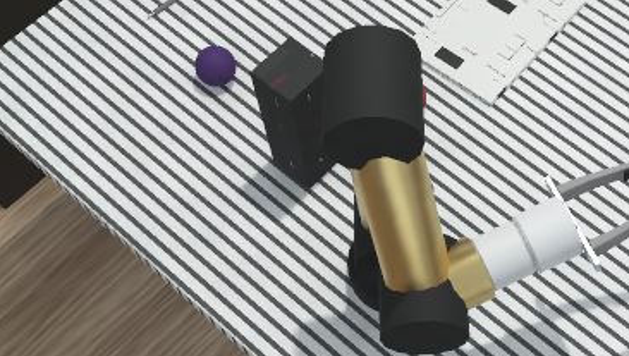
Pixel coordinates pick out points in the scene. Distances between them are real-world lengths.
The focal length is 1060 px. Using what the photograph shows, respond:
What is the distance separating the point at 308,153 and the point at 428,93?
0.224 m

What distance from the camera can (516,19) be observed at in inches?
59.32

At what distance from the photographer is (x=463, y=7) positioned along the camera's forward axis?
1.527 metres

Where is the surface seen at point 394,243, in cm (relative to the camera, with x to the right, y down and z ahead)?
(8.0, 6.6, 106.1)

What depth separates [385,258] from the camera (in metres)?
1.082

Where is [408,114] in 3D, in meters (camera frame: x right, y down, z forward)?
(0.085, -0.058, 0.960)

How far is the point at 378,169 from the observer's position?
3.324ft

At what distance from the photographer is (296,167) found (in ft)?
4.550

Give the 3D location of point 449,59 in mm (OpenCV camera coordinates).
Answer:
(189, -167, 1483)

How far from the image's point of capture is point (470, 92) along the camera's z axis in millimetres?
1462

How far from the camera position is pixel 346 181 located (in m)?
1.412

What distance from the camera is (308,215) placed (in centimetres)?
139.1

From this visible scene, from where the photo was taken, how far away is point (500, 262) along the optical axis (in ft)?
3.620
